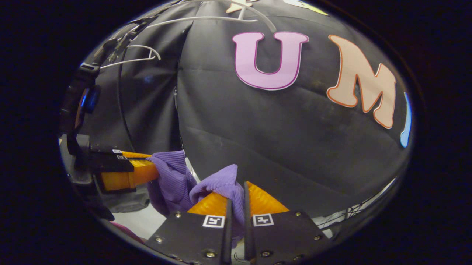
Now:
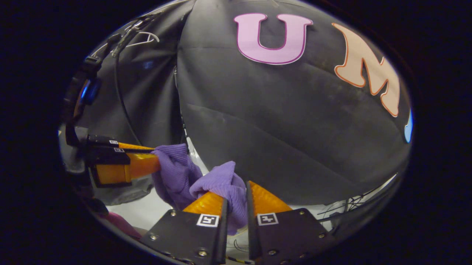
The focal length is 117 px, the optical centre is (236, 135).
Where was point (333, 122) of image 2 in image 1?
[327, 142]
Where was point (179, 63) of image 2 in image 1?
[179, 84]
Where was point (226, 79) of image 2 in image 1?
[223, 104]
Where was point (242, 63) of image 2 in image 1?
[240, 88]
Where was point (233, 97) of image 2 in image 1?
[231, 122]
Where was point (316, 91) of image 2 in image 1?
[309, 114]
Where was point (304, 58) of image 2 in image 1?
[298, 82]
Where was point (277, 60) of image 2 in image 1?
[272, 85]
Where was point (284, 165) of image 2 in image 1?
[281, 185]
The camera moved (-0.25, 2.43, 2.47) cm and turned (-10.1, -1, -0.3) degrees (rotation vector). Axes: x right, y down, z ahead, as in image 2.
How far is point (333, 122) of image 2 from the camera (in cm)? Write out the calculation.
Same point in image 1: (327, 142)
Lens distortion: too large to triangulate
Depth ≈ 29.3 cm
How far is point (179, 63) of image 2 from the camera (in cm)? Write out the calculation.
Same point in image 1: (179, 84)
Lens distortion: too large to triangulate
Depth ≈ 47.5 cm
